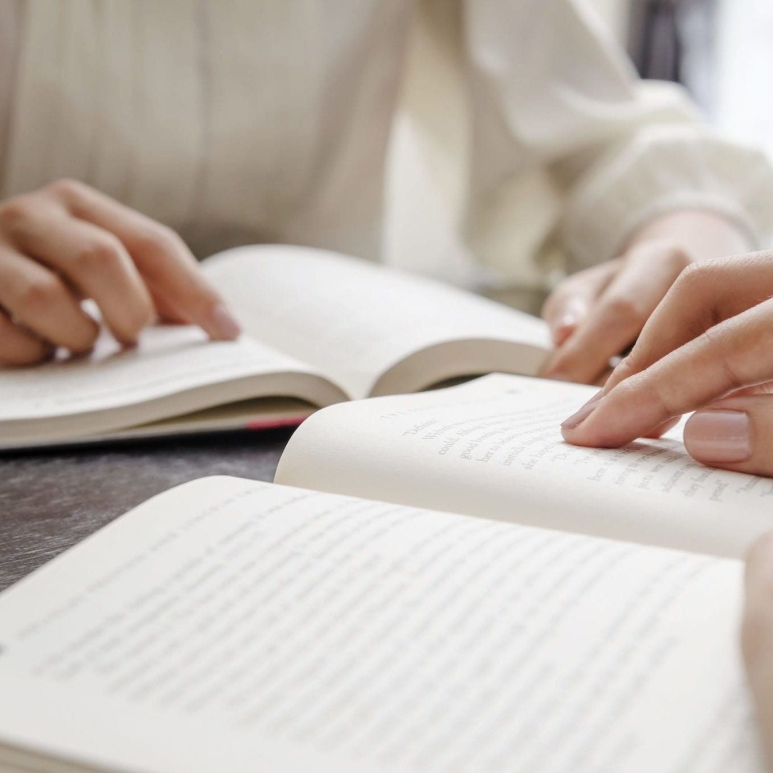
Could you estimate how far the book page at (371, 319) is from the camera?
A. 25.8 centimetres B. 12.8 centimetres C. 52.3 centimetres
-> C. 52.3 centimetres
